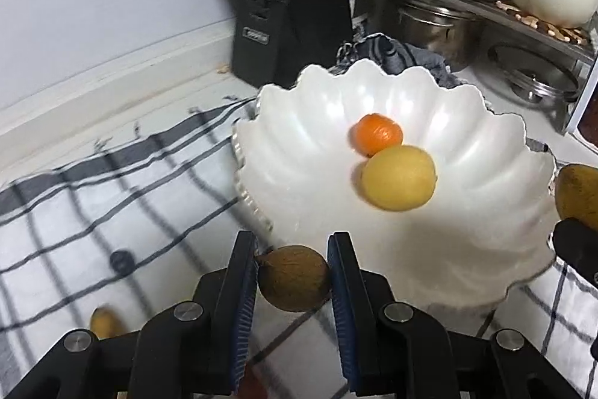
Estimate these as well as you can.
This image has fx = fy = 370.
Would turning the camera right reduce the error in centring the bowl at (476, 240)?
Yes
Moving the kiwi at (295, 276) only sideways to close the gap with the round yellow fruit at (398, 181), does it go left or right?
Right
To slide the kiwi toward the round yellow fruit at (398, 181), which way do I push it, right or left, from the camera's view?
Right
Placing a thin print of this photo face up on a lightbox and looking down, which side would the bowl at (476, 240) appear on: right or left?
Right
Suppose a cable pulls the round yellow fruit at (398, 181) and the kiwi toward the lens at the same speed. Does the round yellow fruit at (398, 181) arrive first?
No
